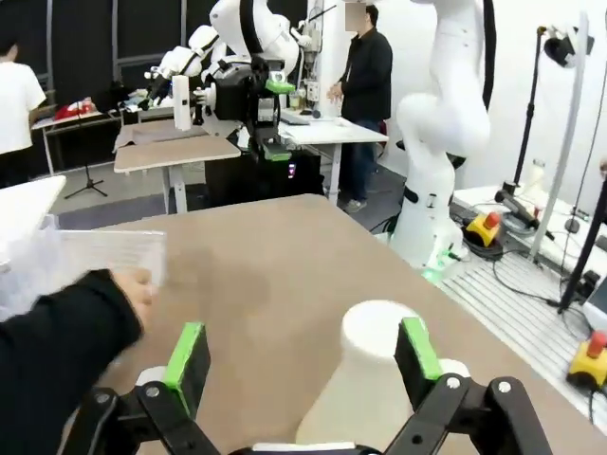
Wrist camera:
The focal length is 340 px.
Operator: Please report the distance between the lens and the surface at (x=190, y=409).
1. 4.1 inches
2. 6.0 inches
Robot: 1. 4.1 inches
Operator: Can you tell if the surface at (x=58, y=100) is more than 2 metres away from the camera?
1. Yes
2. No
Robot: 1. Yes
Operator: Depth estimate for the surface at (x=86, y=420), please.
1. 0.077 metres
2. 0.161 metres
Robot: 1. 0.077 metres
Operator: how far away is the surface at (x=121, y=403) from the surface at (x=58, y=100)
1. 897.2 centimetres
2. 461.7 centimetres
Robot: 2. 461.7 centimetres
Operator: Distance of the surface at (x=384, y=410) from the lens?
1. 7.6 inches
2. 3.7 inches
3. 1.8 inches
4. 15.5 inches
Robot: 1. 7.6 inches
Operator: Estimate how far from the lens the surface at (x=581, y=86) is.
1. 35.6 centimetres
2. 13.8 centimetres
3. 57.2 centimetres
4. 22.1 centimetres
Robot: 3. 57.2 centimetres
